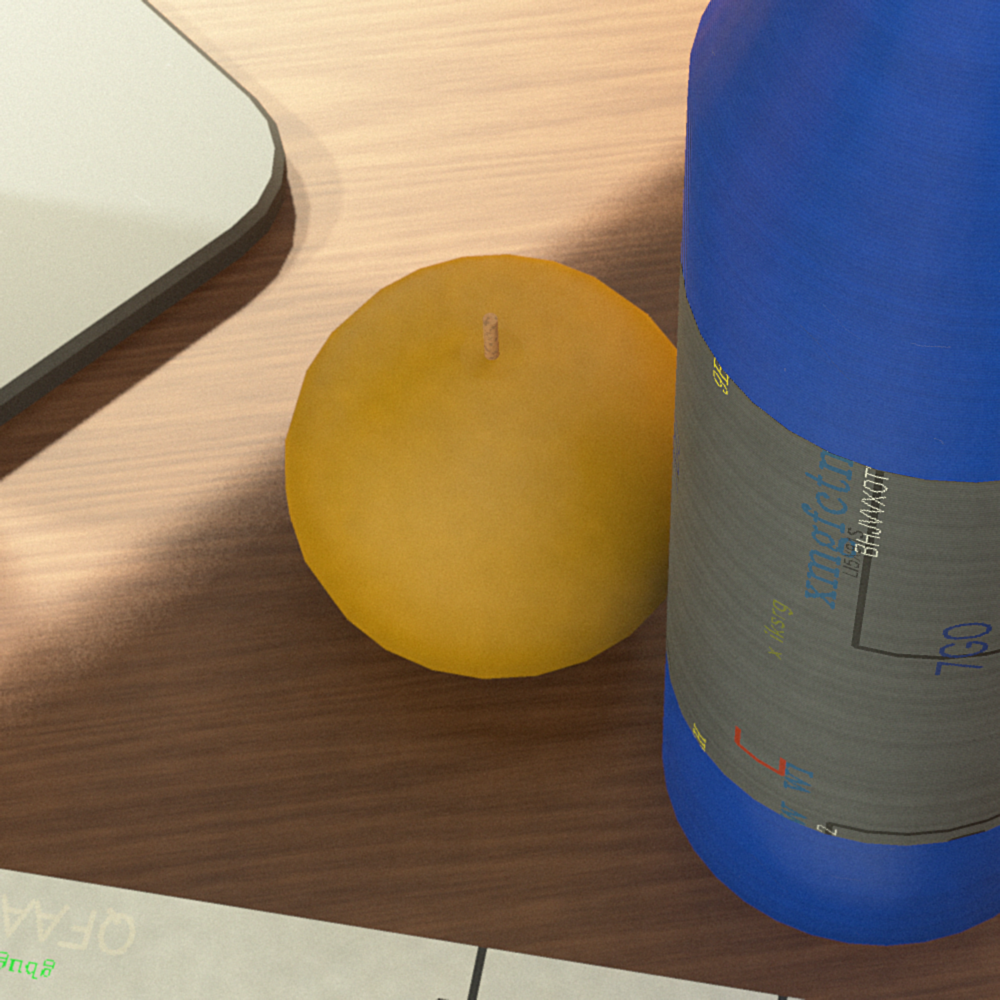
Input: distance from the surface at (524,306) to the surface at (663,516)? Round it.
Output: 0.04 m.
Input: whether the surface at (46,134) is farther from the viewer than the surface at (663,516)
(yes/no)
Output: Yes.
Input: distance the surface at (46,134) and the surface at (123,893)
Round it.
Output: 0.17 m.
